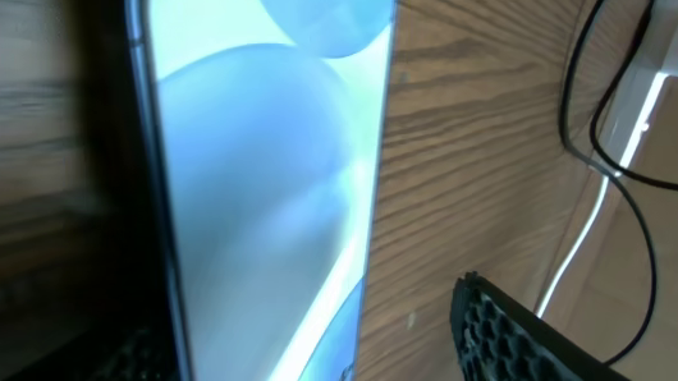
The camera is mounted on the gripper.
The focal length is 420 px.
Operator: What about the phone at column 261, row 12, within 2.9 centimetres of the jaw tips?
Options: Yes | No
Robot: No
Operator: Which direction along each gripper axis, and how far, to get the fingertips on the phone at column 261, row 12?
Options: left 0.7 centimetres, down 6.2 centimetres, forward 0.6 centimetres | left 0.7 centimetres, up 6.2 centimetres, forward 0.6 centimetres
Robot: left 0.7 centimetres, up 6.2 centimetres, forward 0.6 centimetres
